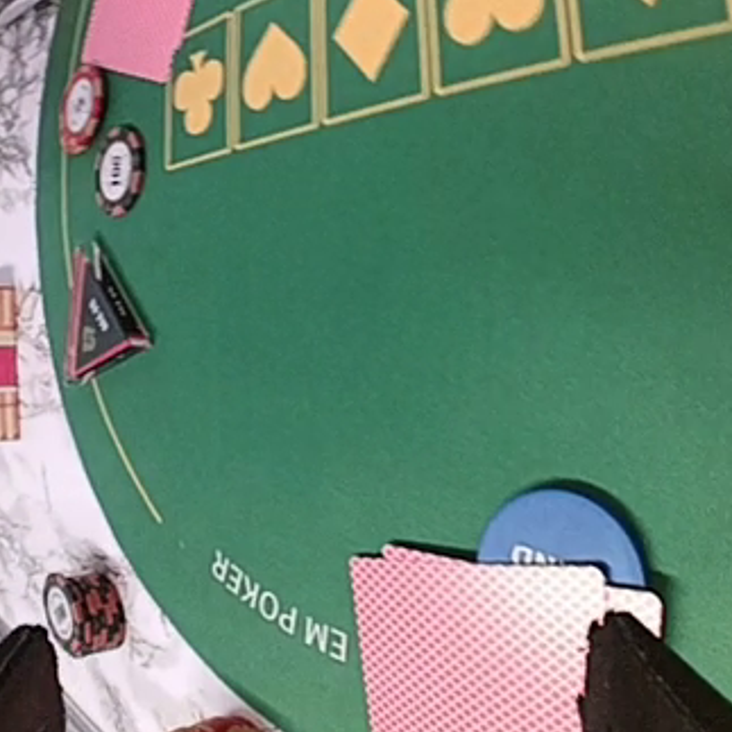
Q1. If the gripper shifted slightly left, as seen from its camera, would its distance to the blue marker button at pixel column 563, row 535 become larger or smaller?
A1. larger

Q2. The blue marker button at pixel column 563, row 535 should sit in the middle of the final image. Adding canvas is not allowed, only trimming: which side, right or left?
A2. left

